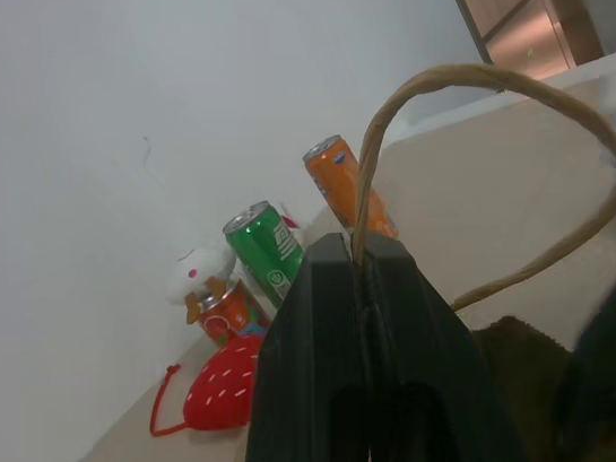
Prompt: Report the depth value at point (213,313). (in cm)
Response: 45.2 centimeters

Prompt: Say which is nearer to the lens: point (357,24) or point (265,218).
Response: Point (265,218)

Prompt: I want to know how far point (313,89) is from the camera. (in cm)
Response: 79.6 centimeters

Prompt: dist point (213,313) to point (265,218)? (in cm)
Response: 11.4 centimeters

